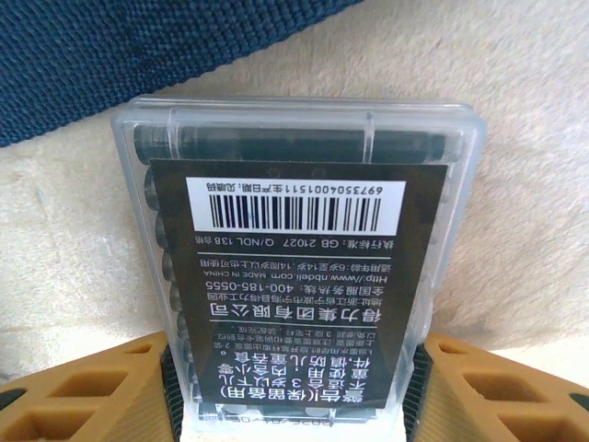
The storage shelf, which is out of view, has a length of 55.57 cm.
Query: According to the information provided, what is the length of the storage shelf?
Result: The storage shelf is stated to be 55.57 cm long.
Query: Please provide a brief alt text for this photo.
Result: Clear plastic case with upside-down printed label
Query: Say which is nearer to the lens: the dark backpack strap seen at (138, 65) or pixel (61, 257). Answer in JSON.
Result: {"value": "dark backpack strap seen at (138, 65)"}
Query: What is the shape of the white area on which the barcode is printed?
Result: The white area is rectangular.
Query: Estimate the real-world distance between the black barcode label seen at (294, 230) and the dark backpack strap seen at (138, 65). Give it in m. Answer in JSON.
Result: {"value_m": 0.036}
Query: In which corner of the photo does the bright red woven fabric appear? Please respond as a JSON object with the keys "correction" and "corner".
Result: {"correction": "The woven fabric is dark blue, not bright red.", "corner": "top left"}
